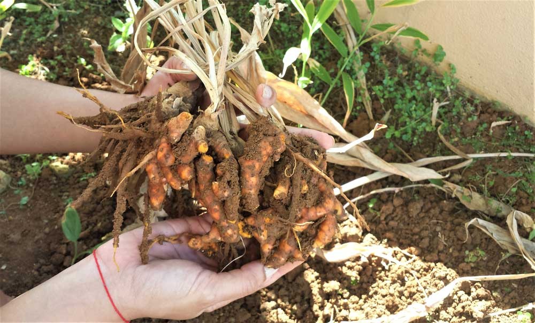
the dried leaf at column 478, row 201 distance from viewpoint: 72 centimeters
